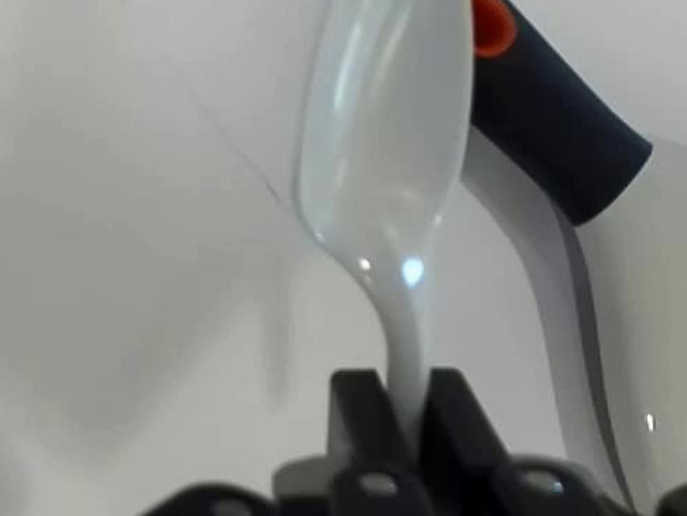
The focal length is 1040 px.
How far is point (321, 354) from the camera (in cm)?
32.2
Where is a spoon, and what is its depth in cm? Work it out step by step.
Location: (383, 142)
Edge pixels: (297, 155), (457, 181)
Span in the image = √((457 - 297)² + (181 - 155)²) = 162 px
Real span ≈ 3.0 cm
Distance from the camera = focal length × real span / span in the image = 1040 × 3.0 / 162 = 19.3 cm
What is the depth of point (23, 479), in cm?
29.4
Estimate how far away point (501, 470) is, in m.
0.132
